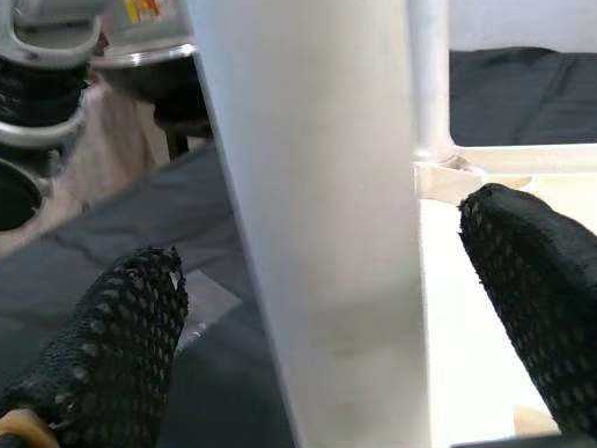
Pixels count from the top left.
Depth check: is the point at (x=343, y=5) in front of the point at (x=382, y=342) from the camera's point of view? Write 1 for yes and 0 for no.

1

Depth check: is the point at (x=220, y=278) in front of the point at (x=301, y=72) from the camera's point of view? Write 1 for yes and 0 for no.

0

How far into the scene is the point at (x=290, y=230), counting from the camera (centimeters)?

7.8 centimetres

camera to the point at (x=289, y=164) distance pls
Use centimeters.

7.3 centimetres

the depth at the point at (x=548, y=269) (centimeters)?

7.3 centimetres

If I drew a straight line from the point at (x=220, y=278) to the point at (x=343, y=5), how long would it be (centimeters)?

32.0 centimetres

